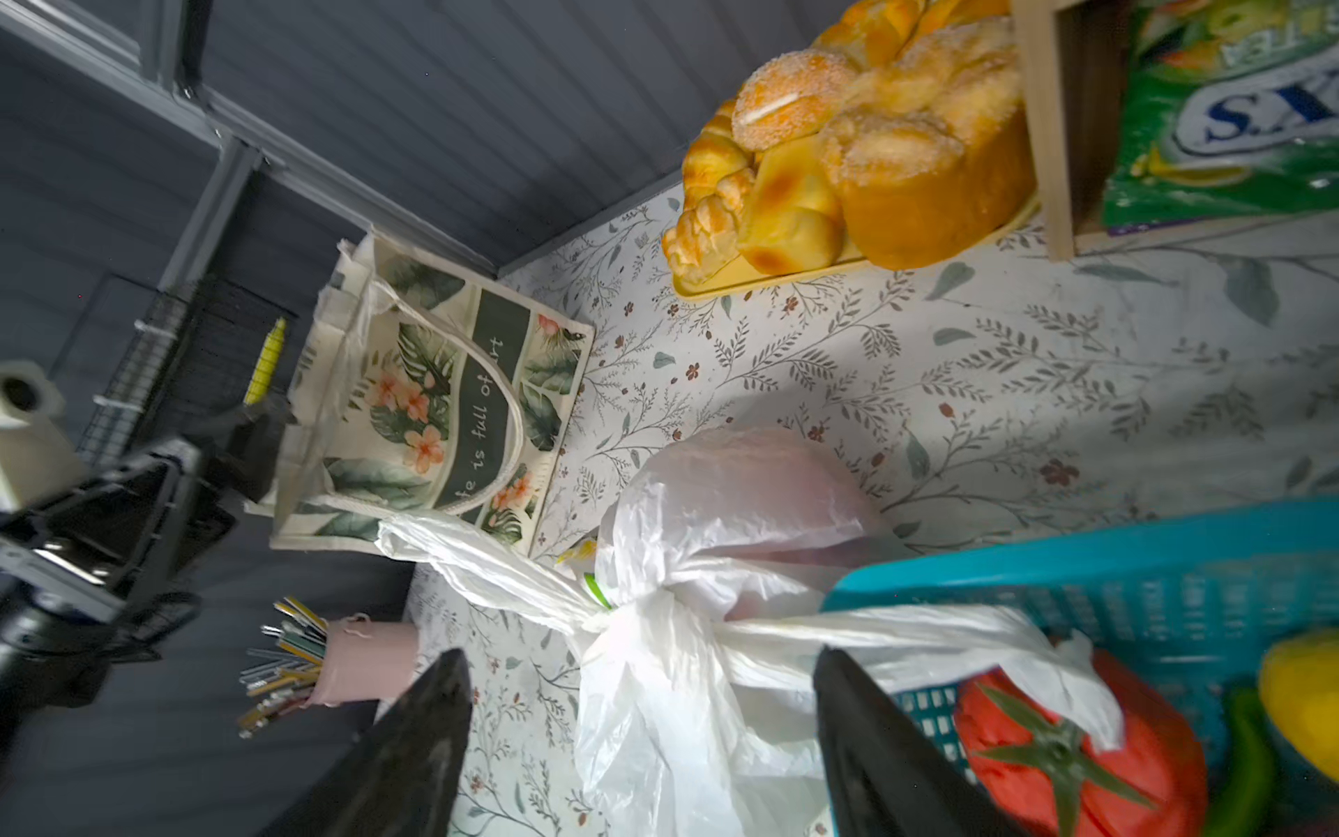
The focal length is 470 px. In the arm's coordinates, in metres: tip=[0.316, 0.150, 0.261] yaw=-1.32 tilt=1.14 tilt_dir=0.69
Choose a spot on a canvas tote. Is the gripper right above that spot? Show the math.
Canvas tote: pixel (434, 405)
Spot straight below the gripper: (950, 674)
Error right in the image ~ -0.338 m
Error up in the image ~ 0.217 m
Image right, in the arm's axes = (cos(yaw), sin(yaw)) = (cos(-1.32), sin(-1.32)) = (0.248, -0.969)
Image up, in the arm's axes = (-sin(yaw), cos(yaw)) = (0.969, 0.248)
Move = error right * image right + error up * image up = -0.338 * (0.248, -0.969) + 0.217 * (0.969, 0.248) = (0.126, 0.381) m
New position = tip + move = (0.316, 0.150) + (0.126, 0.381) = (0.442, 0.531) m
Length of the move = sqrt(0.126**2 + 0.381**2) = 0.401 m
Lined up (within 0.02 m)? 0.401 >= 0.02, so no
